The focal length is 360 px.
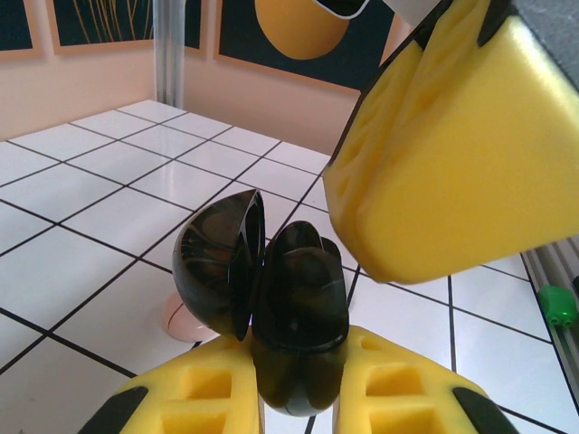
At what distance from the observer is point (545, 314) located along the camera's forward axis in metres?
0.383

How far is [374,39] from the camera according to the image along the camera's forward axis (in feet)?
1.967

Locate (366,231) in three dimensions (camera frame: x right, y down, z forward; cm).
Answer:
(1.3, 0.2, 6.0)

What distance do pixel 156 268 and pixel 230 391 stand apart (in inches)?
11.54

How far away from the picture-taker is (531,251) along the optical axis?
0.487 m

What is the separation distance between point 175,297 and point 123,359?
2.26 inches

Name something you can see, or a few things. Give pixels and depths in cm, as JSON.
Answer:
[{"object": "ribbed metal strip", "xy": [550, 268], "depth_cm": 46.4}]

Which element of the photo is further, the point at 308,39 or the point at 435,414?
the point at 308,39

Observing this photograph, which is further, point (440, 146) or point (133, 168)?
point (133, 168)

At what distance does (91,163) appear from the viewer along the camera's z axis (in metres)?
0.475

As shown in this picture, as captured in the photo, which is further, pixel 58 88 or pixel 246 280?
pixel 58 88

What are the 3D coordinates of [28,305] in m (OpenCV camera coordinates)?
(-0.204, 0.068, 0.279)

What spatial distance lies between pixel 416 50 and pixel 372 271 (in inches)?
2.54

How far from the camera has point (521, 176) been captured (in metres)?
0.052

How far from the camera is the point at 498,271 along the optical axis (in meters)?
0.435

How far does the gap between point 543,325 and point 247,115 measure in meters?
0.601

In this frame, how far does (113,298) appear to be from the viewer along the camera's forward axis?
11.75 inches

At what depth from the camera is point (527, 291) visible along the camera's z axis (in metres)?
0.412
